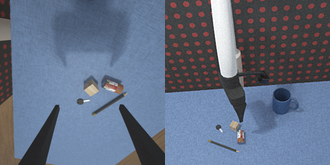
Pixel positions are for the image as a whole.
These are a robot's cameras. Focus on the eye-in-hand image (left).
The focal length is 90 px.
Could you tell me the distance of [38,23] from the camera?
17.8 centimetres

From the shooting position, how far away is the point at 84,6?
16.4cm

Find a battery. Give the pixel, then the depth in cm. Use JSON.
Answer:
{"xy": [112, 86], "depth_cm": 21.8}

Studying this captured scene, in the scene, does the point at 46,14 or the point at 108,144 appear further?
the point at 108,144

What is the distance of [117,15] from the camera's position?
0.170 meters

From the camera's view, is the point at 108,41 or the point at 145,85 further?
the point at 145,85

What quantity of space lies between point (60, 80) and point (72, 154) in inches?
16.69

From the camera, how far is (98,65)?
21.8 centimetres

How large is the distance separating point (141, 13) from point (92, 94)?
0.193 metres

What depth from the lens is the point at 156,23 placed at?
0.174 metres

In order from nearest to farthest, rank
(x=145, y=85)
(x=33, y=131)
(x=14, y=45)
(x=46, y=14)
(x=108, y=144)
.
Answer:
(x=46, y=14)
(x=14, y=45)
(x=145, y=85)
(x=33, y=131)
(x=108, y=144)

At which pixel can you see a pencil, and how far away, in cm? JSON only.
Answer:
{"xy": [109, 104], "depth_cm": 26.9}

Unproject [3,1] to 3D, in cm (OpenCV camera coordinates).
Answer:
(-41.4, -42.3, 46.1)

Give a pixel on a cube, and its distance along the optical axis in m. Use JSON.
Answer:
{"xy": [91, 87], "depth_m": 0.218}

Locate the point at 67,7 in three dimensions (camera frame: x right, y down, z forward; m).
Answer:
(-0.028, -0.140, 0.165)

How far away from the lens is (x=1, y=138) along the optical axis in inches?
58.56

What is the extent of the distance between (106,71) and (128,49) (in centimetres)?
6.8

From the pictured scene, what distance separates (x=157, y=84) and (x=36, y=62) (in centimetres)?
32.5

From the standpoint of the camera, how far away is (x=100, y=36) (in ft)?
0.613

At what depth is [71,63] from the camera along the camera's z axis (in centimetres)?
21.7

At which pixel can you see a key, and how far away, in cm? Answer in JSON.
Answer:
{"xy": [81, 101], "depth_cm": 27.2}
